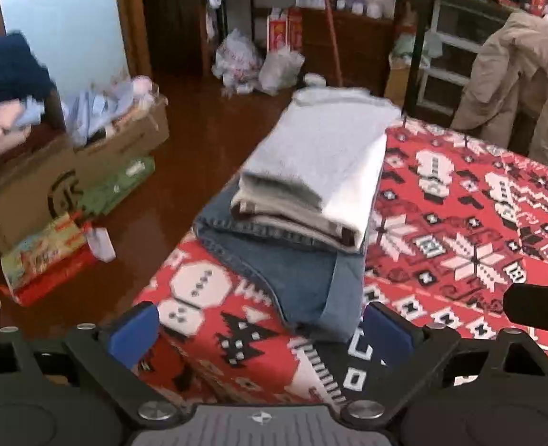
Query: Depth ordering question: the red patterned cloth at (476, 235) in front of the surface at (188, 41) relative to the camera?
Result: Yes
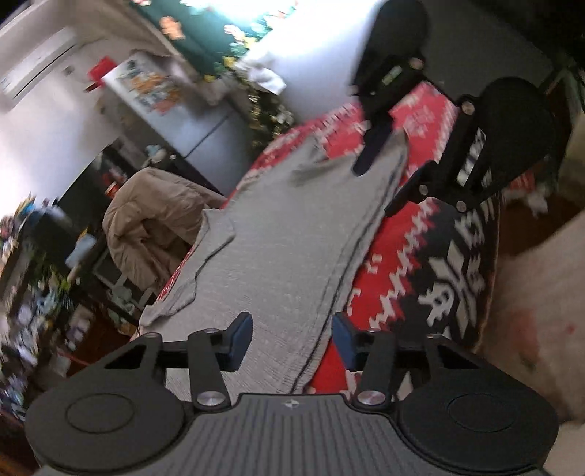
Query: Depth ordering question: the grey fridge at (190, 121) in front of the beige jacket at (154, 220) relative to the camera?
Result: No
